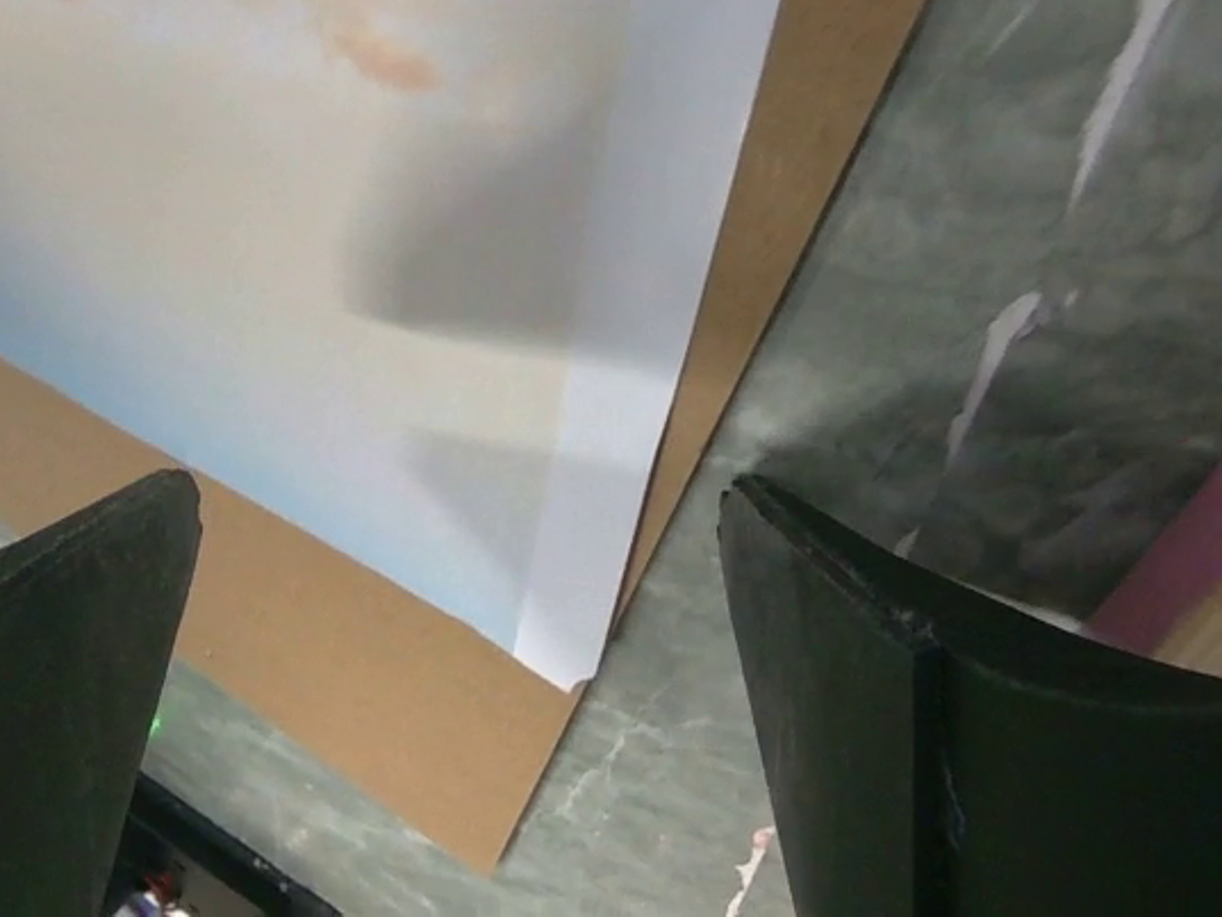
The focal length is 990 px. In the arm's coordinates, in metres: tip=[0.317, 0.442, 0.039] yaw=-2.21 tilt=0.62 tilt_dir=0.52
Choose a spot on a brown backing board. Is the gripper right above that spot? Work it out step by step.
Brown backing board: at (376, 679)
Going straight down, the gripper lands at: (530, 420)
Error right in the picture ~ -0.040 m
Error up in the picture ~ -0.098 m
Picture right, in the arm's axes = (cos(yaw), sin(yaw)) = (cos(-2.21), sin(-2.21)) = (-0.597, -0.803)
Picture up, in the arm's axes = (-sin(yaw), cos(yaw)) = (0.803, -0.597)
Move = error right * picture right + error up * picture up = -0.040 * (-0.597, -0.803) + (-0.098) * (0.803, -0.597) = (-0.055, 0.091) m
Goal = tip + move = (0.317, 0.442) + (-0.055, 0.091) = (0.262, 0.533) m
Length of the move = sqrt((-0.055)**2 + 0.091**2) = 0.106 m
Lined up (within 0.02 m)? 0.106 >= 0.02, so no
